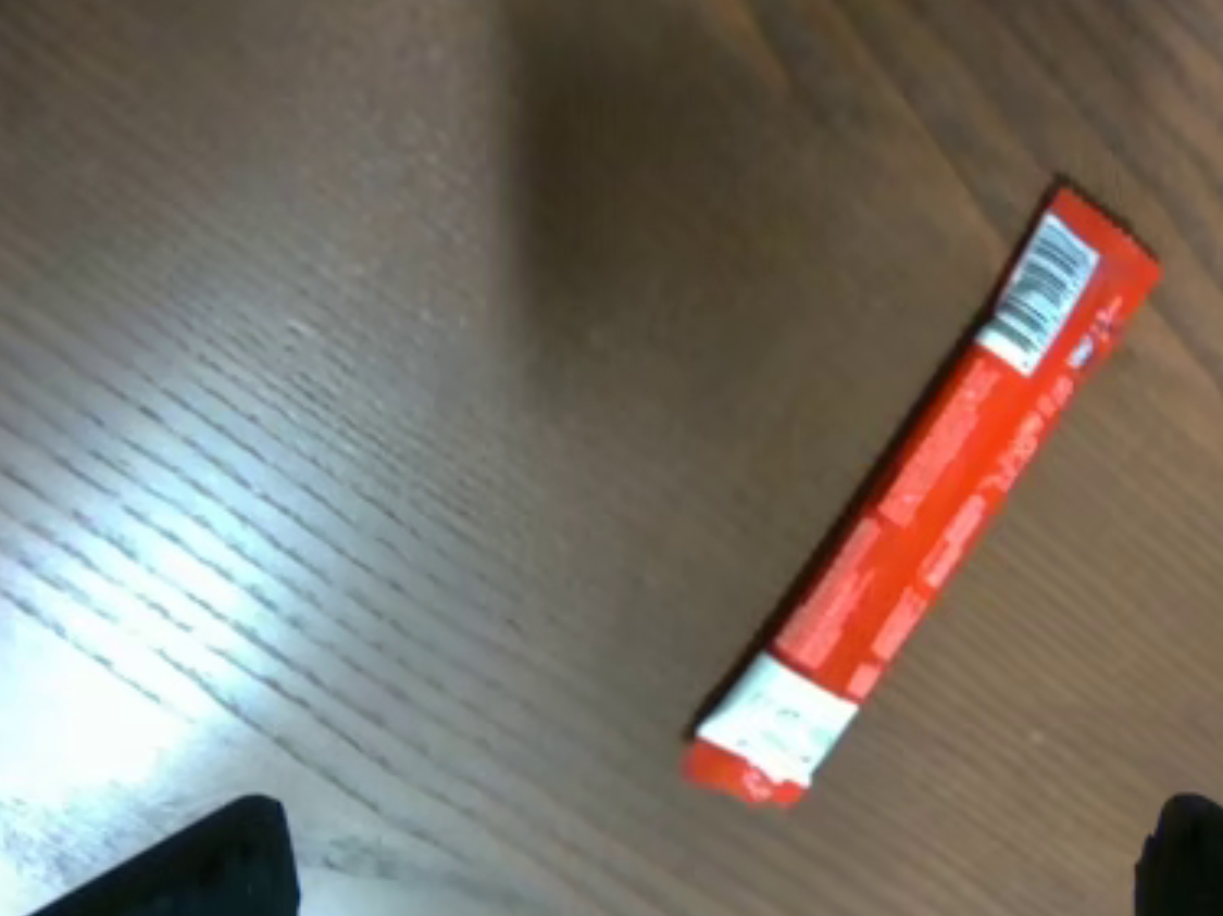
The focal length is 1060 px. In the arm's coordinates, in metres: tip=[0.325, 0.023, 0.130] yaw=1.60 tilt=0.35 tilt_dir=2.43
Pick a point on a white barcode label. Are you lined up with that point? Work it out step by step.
White barcode label: pixel (1055, 268)
Spot straight below the gripper: (543, 505)
Gap right in the image ~ 0.112 m
Gap up in the image ~ 0.052 m
Image right, in the arm's axes = (cos(yaw), sin(yaw)) = (cos(1.60), sin(1.60)) = (-0.029, 1.000)
Image up, in the arm's axes = (-sin(yaw), cos(yaw)) = (-1.000, -0.029)
Move = gap right * image right + gap up * image up = 0.112 * (-0.029, 1.000) + 0.052 * (-1.000, -0.029) = (-0.055, 0.110) m
New position = tip + move = (0.325, 0.023) + (-0.055, 0.110) = (0.270, 0.133) m
Length of the move = sqrt((-0.055)**2 + 0.110**2) = 0.123 m
Lined up (within 0.02 m)? 0.123 >= 0.02, so no
